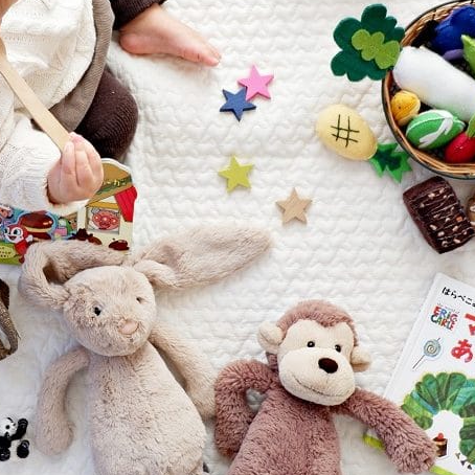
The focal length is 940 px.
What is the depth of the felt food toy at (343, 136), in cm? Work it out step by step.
Endpoints: (315, 133), (374, 133)
Physical size ≈ 6.3 cm
Apparent size = 374 - 315 = 59 px
Depth = focal length * physical size / apparent size = 940 * 6.3 / 59 = 100.4 cm
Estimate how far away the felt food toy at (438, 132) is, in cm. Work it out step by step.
Endpoints: (405, 128), (464, 128)
Physical size ≈ 5.9 cm
Apparent size = 464 - 405 = 59 px
Depth = focal length * physical size / apparent size = 940 * 5.9 / 59 = 94.0 cm
